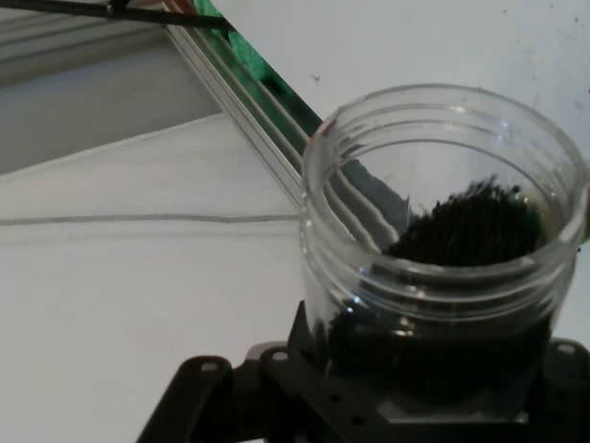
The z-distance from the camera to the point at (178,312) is 27 inches.
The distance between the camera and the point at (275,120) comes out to 32 inches.
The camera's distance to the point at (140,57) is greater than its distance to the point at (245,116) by 8 inches.
